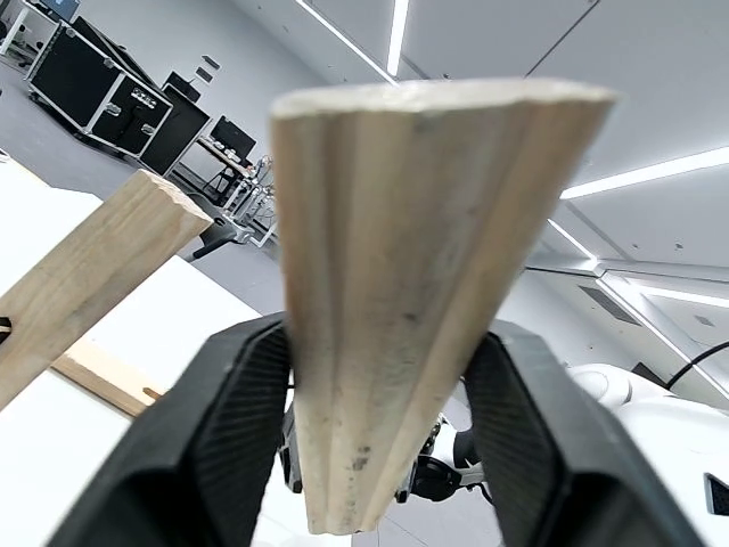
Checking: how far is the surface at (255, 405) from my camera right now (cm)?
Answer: around 7 centimetres
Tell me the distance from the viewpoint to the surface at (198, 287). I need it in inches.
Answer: around 27 inches
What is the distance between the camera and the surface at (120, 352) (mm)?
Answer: around 402 millimetres
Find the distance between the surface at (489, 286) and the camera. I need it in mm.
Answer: around 68 millimetres
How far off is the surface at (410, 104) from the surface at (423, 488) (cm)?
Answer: around 38 centimetres
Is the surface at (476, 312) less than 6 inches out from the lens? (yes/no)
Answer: yes
